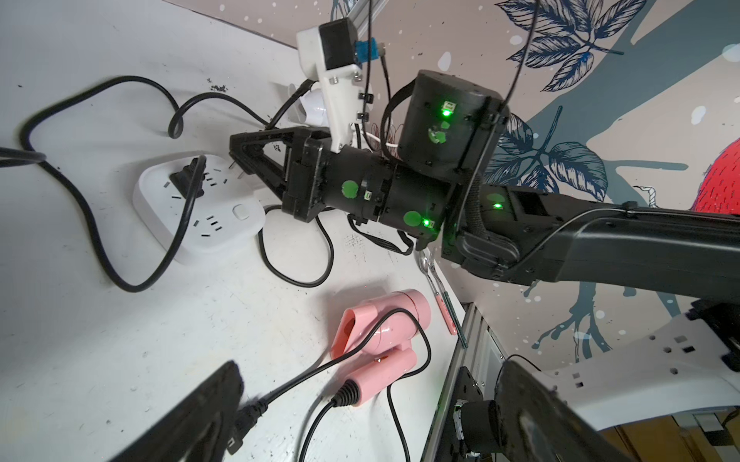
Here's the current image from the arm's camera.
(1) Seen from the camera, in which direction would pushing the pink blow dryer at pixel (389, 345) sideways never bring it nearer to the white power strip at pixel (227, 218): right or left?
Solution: Right.
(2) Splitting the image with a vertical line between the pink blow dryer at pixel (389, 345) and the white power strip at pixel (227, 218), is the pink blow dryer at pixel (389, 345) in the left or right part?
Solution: Right.
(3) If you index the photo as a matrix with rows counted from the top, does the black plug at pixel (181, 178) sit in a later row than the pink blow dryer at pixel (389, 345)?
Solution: No.
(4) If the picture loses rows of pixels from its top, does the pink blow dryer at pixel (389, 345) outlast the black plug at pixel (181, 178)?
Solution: Yes.
